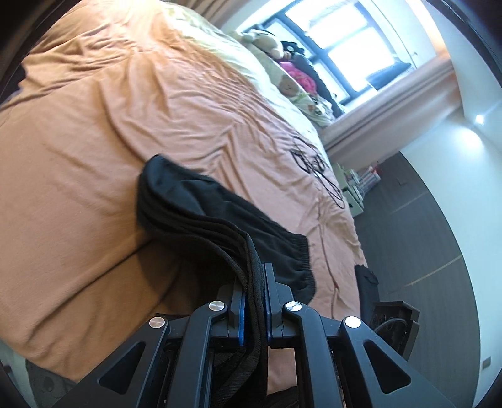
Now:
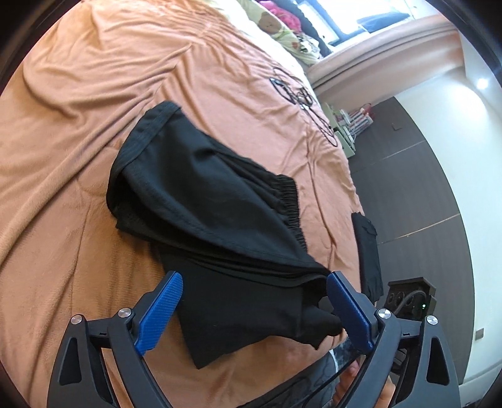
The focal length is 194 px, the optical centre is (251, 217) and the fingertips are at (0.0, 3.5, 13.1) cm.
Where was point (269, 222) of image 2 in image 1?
[287, 267]
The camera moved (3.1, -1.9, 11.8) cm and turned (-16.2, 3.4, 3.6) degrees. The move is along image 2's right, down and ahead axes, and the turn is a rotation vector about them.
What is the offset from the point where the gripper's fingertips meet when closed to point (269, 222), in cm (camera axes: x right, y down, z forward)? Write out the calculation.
Same point in image 1: (287, 267)
Lens distortion: too large to triangulate
Estimated depth: about 17.4 cm
Right of the camera = (x - centre x) * depth / focal length = (269 - 251) * 17.4 / 194 = 1.6 cm
Down from the camera = (y - centre y) * depth / focal length = (222 - 217) * 17.4 / 194 = 0.4 cm
From the fingertips = (right, down, depth) - fingertips = (1.6, 0.4, 17.4) - (0.0, 3.5, 13.1) = (1.6, -3.1, 4.3) cm
Is that point where the fingertips would close? no
